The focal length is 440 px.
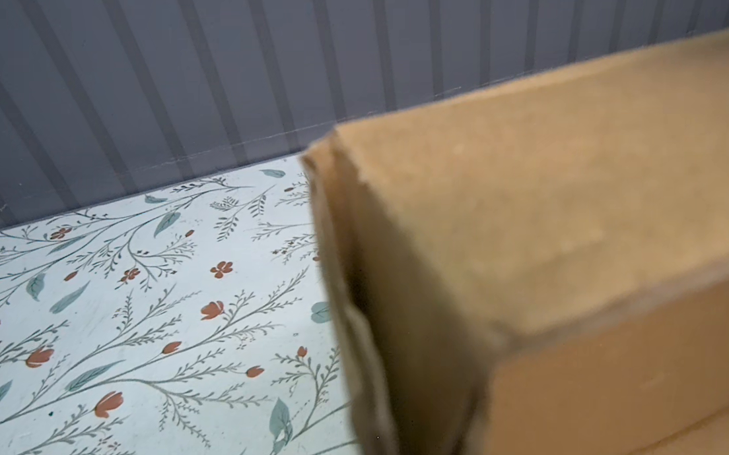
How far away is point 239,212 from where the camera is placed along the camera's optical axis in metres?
0.390

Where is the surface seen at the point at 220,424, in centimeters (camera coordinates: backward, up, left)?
(-22.9, -9.6, 7.3)

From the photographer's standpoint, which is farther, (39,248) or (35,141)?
(35,141)

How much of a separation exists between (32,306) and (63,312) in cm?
3.1

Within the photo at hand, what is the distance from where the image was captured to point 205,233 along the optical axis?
374mm

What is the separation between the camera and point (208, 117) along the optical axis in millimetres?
473

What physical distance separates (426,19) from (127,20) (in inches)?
10.64

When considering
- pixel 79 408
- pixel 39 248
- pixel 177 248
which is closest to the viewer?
pixel 79 408

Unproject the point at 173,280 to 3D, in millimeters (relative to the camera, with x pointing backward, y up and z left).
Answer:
(-331, -37, 134)

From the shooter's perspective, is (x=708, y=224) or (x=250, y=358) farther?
(x=250, y=358)

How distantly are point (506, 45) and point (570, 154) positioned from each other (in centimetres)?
50.0

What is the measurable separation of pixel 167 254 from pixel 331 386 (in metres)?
0.190

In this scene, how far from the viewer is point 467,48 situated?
0.496 metres

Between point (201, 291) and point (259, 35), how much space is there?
24.5 cm

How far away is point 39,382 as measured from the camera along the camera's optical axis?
276 millimetres

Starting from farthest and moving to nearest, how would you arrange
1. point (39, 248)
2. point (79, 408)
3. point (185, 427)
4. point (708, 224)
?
point (39, 248) → point (79, 408) → point (185, 427) → point (708, 224)

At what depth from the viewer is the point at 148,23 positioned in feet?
1.392

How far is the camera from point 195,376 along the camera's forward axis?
0.845 ft

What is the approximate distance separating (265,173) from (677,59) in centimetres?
39.1

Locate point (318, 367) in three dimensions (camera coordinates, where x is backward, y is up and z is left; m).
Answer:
(-0.246, -0.074, 0.024)

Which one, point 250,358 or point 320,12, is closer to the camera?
point 250,358

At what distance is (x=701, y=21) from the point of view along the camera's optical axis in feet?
1.781

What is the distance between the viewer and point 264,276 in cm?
31.7
